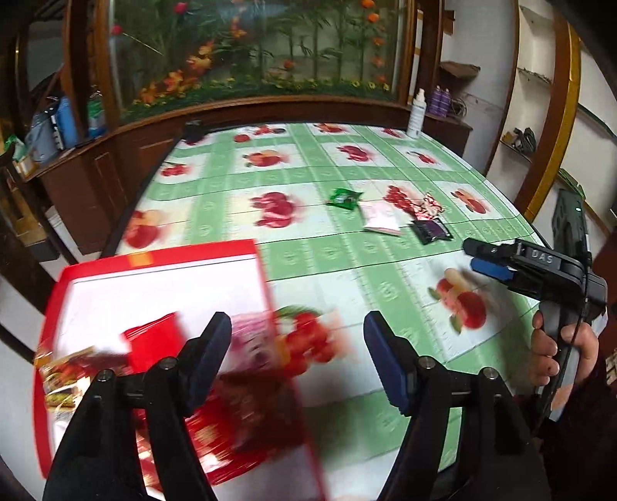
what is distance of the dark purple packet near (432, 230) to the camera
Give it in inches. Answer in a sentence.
The camera sees the dark purple packet near (432, 230) at a depth of 11.6 in.

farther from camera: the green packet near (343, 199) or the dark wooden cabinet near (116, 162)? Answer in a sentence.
In terms of distance to the camera, between the green packet near (343, 199) and the dark wooden cabinet near (116, 162) the larger belongs to the dark wooden cabinet.

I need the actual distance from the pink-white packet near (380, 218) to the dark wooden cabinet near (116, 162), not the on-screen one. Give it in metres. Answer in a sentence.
From the pink-white packet near (380, 218) to the dark wooden cabinet near (116, 162) it is 1.466 m.

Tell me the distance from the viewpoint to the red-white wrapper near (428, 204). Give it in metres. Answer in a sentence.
The depth of the red-white wrapper near (428, 204) is 0.328 m.

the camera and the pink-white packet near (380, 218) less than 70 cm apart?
yes

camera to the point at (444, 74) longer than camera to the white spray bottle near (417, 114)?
yes

